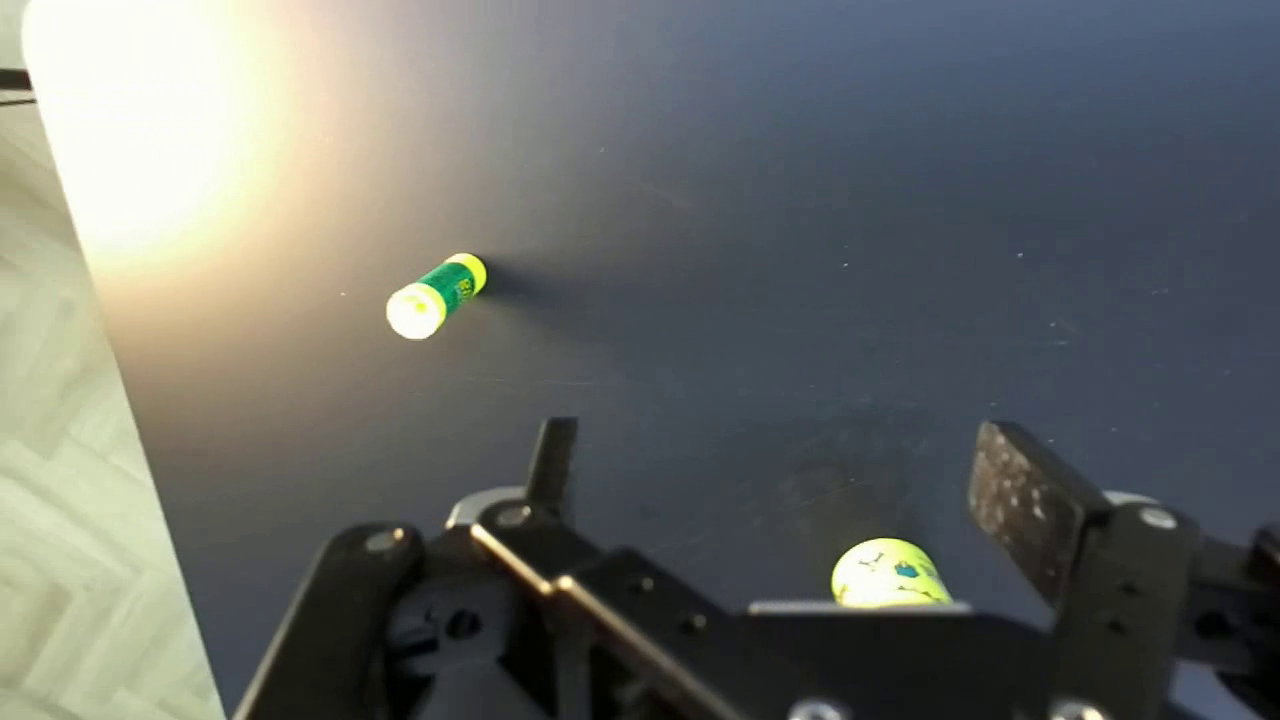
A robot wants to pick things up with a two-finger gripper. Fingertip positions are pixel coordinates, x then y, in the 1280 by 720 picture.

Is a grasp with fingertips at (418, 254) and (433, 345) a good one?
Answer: Yes

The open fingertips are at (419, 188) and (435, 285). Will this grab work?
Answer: No

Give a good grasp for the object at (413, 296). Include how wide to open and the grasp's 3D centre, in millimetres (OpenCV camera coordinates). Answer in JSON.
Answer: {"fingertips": [[405, 268], [457, 333]], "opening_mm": 52, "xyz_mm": [-136, -40, 471]}

